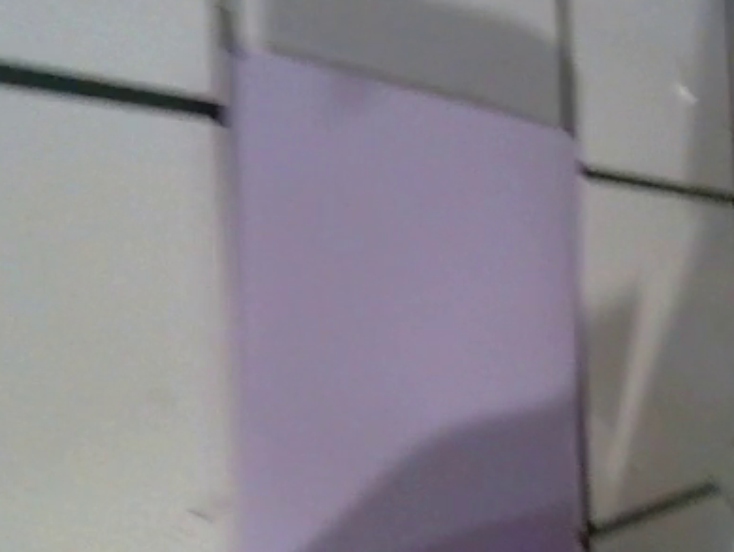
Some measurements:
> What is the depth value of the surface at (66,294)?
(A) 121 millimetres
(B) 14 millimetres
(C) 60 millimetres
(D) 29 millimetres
A
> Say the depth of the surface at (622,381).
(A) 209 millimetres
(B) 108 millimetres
A
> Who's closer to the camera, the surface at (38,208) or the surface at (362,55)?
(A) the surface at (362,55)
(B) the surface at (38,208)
B
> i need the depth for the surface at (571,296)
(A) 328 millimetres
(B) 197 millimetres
B
